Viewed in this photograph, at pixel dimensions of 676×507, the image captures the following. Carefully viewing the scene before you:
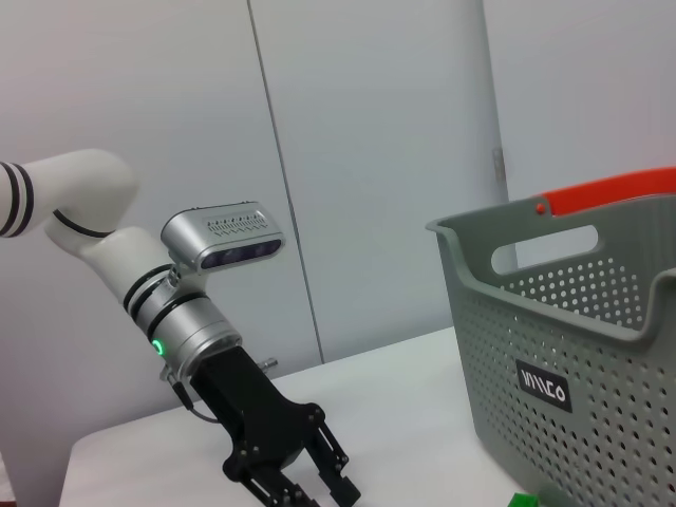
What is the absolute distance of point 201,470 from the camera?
620 millimetres

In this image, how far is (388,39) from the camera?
0.828 metres

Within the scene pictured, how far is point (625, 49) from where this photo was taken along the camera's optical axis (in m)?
0.635

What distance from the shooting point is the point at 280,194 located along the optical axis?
827 millimetres

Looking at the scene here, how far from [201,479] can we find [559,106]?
0.558m

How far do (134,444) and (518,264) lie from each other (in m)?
0.558

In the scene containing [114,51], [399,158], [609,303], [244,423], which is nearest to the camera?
[244,423]

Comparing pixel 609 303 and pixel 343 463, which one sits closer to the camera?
pixel 343 463

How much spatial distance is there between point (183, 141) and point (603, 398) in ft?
1.922

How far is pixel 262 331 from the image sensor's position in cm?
84.6

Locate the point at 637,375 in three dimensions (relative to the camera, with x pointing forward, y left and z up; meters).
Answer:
(0.329, -0.149, -0.060)

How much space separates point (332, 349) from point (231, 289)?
16.3cm

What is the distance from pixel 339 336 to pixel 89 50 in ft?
1.542

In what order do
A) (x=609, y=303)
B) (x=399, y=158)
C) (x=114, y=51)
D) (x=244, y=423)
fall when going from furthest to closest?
(x=399, y=158)
(x=114, y=51)
(x=609, y=303)
(x=244, y=423)

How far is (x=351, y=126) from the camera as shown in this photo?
2.746ft

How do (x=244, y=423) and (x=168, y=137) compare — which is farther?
(x=168, y=137)

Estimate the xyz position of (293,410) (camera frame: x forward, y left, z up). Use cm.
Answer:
(49.4, 4.0, -11.8)

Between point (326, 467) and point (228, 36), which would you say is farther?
point (228, 36)

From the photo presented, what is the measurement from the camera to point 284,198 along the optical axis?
829 mm

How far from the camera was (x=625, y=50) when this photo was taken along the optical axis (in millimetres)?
635

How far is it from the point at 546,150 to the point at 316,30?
0.321m

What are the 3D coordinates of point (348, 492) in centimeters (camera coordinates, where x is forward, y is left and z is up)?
(50.3, -0.3, -18.5)

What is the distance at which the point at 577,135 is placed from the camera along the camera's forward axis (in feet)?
2.387
